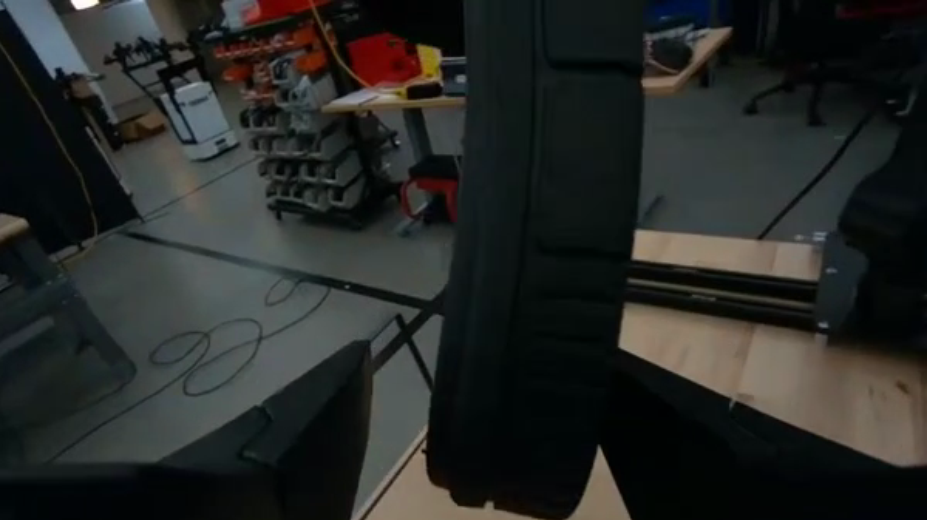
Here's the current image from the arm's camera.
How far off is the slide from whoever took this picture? 7.5 cm
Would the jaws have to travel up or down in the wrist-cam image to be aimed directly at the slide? up
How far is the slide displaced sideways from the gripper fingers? 0.6 cm to the right
